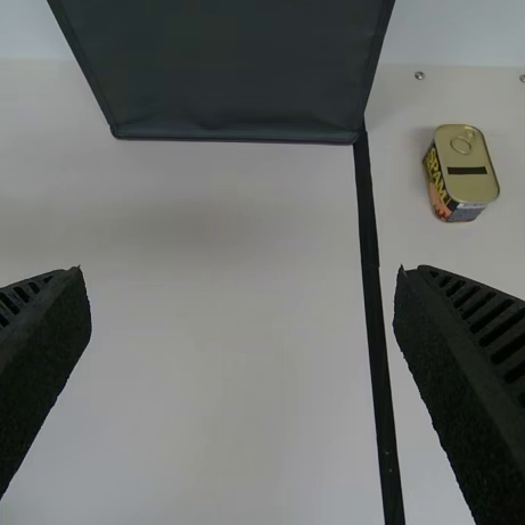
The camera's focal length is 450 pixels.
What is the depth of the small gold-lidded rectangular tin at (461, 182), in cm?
49.1
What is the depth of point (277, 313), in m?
0.44
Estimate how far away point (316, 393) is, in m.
0.41
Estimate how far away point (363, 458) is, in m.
0.39
